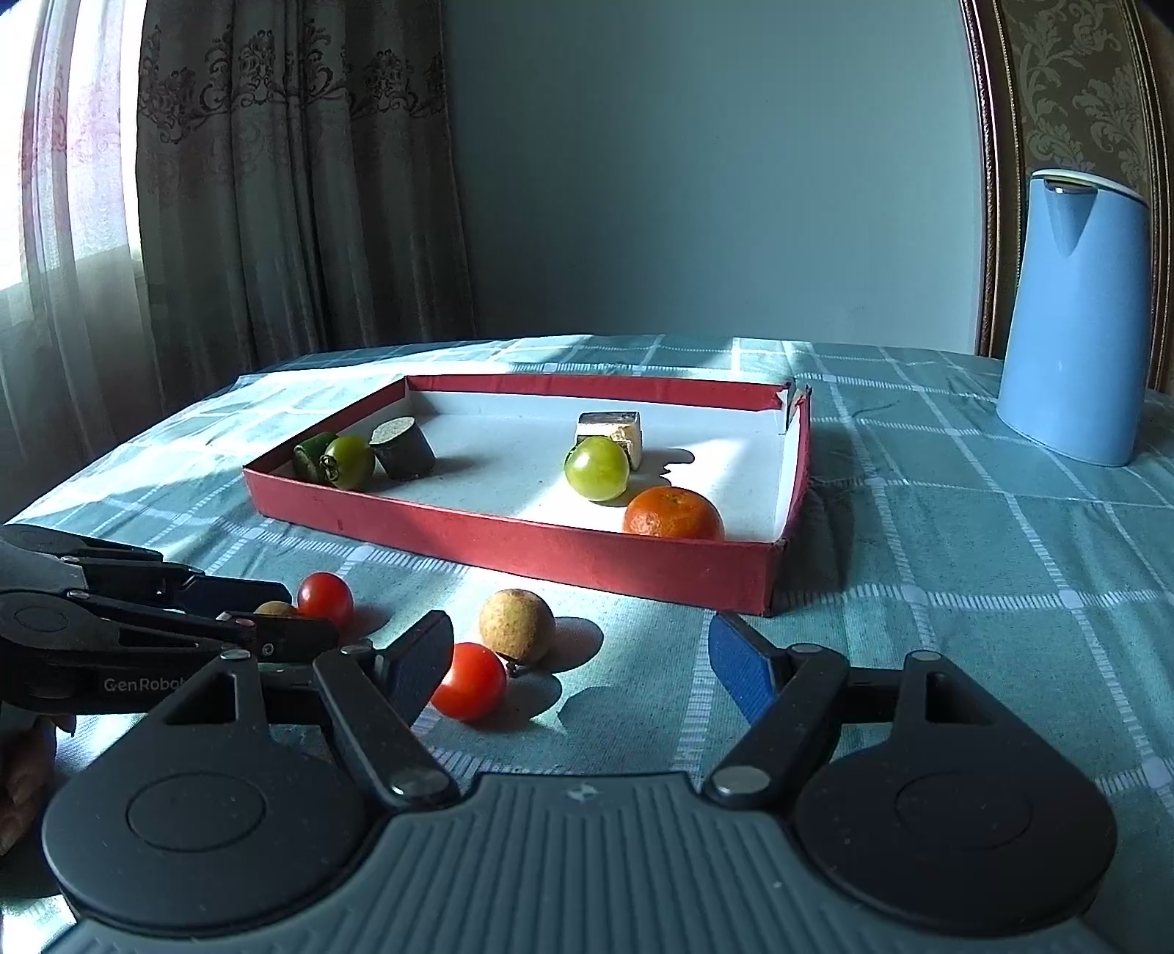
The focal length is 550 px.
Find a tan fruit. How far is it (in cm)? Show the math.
Pixel: (518, 626)
Opposite edges: (485, 602), (550, 647)
Size in pixels = sqrt((550 - 485)**2 + (647 - 602)**2) = 79 px
True size ~ 2.9 cm
Depth = focal length * true size / size in pixels = 550 * 2.9 / 79 = 20.2 cm
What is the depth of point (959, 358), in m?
0.544
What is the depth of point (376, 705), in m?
0.072
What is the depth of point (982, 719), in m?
0.062
